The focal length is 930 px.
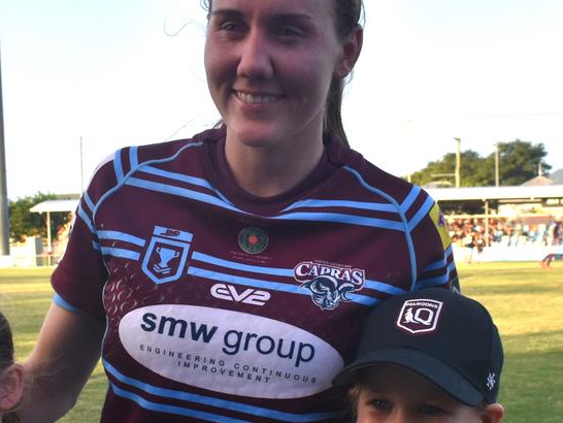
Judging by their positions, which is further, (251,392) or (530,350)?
(530,350)

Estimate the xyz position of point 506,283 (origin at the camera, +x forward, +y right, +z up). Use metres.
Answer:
(24.22, 5.69, -1.84)

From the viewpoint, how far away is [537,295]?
1951 cm

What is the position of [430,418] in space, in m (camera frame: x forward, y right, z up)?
(1.79, 0.28, -0.39)

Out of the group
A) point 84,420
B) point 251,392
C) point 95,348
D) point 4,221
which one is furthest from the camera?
point 4,221

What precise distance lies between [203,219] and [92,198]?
288 millimetres

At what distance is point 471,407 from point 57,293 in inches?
37.5

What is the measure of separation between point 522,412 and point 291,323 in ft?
19.5

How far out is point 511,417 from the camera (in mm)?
7045

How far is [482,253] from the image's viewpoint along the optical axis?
4580 centimetres

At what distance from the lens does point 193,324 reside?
1.76 meters

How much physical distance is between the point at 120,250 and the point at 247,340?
35 centimetres

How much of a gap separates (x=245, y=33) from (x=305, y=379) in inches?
26.5

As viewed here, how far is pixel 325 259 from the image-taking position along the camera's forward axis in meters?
1.81

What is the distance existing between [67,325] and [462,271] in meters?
30.4

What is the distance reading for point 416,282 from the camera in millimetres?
1890

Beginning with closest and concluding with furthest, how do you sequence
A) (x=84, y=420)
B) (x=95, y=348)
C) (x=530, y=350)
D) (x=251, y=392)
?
1. (x=251, y=392)
2. (x=95, y=348)
3. (x=84, y=420)
4. (x=530, y=350)

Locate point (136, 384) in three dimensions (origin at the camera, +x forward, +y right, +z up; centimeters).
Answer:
(179, -28, -34)

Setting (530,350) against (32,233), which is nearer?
(530,350)

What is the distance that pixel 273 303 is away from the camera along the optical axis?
5.76 ft

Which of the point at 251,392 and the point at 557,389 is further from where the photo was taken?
the point at 557,389

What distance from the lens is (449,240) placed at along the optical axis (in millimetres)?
1942

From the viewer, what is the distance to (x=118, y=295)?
189 cm
